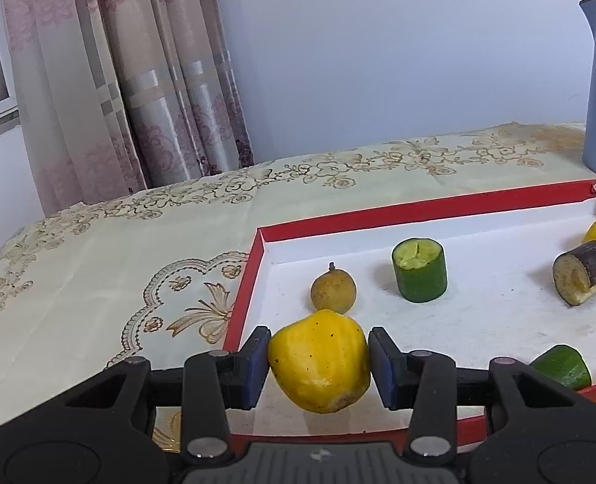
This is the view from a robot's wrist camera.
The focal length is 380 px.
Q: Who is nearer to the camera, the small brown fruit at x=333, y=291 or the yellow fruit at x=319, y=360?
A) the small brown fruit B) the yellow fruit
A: B)
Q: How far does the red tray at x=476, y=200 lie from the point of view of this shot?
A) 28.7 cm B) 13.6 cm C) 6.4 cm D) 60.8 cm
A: A)
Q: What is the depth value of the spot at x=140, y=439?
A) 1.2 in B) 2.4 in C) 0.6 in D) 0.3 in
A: B)
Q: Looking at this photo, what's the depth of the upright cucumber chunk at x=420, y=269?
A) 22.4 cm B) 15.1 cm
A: A)
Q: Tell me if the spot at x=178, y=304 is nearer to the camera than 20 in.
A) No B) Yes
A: B)
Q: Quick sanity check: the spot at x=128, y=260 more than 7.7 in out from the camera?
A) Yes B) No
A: A)
